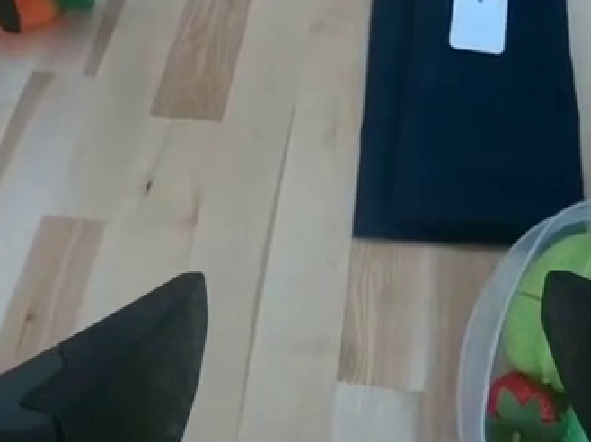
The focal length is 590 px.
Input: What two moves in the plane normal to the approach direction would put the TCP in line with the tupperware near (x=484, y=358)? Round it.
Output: Right 6 cm / down 10 cm.
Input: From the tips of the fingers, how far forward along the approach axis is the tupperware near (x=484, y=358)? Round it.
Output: 11 cm.
